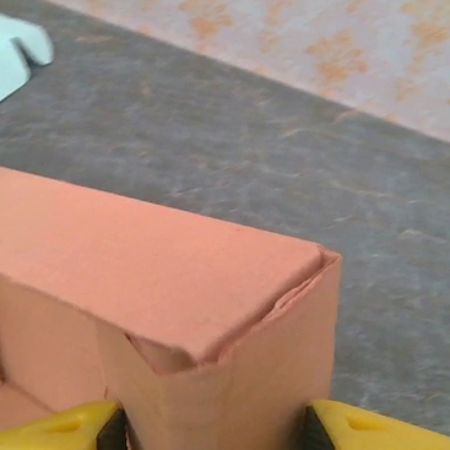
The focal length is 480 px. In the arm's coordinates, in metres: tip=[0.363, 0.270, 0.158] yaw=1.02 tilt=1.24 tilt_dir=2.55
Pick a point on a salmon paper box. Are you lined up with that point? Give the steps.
Salmon paper box: at (79, 294)
Going straight down, the gripper lands at: (215, 421)
Gap right in the image ≈ -0.026 m
Gap up in the image ≈ 0.010 m
Image right, in the arm's axes = (cos(yaw), sin(yaw)) = (cos(1.02), sin(1.02)) = (0.523, 0.852)
Image up, in the arm's axes = (-sin(yaw), cos(yaw)) = (-0.852, 0.523)
Move = gap right × image right + gap up × image up = -0.026 × (0.523, 0.852) + 0.010 × (-0.852, 0.523) = (-0.022, -0.017) m
New position = tip + move = (0.363, 0.270) + (-0.022, -0.017) = (0.341, 0.253) m
Length of the move = √((-0.022)² + (-0.017)²) = 0.028 m
Lined up (within 0.02 m)? 0.028 ≥ 0.02, so no
